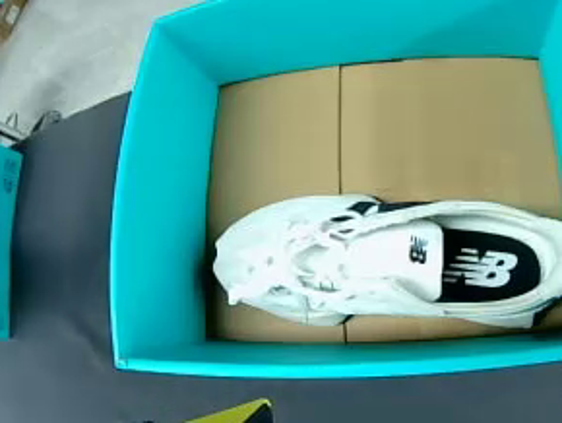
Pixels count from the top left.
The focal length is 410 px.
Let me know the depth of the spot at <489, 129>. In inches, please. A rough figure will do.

Roughly 14 inches from the viewpoint.

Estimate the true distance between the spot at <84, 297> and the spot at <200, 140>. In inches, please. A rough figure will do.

Close to 10 inches.

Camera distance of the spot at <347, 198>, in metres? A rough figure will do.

Maybe 0.33 metres.

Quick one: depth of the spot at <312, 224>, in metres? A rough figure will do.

Around 0.29 metres.

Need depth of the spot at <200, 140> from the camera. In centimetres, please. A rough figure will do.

42 centimetres or so.

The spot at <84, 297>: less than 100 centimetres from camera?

Yes

